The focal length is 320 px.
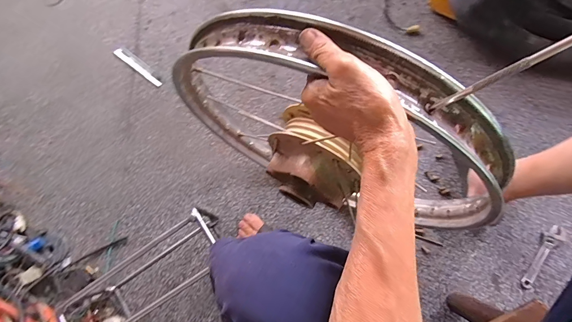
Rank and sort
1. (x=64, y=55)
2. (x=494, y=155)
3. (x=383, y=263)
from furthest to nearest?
(x=64, y=55)
(x=494, y=155)
(x=383, y=263)

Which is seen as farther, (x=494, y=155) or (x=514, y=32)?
(x=514, y=32)

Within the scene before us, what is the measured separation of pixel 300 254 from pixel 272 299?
0.037m

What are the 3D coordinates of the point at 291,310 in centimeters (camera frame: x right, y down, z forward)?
(0.4, 10.2, 21.9)

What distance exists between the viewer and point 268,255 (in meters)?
0.245

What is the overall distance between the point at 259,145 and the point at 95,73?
0.495m

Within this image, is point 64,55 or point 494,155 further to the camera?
point 64,55

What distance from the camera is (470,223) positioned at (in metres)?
0.449

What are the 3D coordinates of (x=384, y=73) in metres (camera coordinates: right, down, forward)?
(0.085, -0.076, 0.280)

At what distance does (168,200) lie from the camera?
2.368 ft

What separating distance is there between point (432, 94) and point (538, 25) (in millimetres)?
746

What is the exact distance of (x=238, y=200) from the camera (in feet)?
2.344

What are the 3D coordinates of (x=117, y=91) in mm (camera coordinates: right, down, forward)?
(-423, -175, 812)

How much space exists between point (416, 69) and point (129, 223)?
66.6cm

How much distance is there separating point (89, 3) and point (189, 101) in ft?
2.159

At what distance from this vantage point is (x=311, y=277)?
0.233 meters

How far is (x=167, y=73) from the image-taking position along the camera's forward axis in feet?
2.678

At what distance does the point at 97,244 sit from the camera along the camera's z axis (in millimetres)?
693

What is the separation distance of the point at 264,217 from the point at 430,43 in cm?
60.1

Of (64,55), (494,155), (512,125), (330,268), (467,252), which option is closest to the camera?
(330,268)

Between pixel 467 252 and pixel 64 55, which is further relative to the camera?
pixel 64 55

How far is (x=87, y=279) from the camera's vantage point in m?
0.661

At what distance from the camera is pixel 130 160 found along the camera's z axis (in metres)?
0.761
